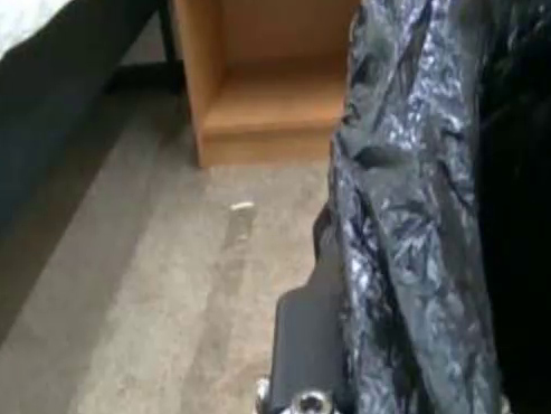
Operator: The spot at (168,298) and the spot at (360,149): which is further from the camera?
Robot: spot at (168,298)
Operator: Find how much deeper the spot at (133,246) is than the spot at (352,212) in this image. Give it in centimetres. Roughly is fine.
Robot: 89
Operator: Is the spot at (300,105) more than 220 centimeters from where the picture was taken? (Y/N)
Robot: N.
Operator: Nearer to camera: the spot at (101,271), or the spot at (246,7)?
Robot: spot at (101,271)
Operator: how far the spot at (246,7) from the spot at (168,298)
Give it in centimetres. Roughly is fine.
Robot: 65
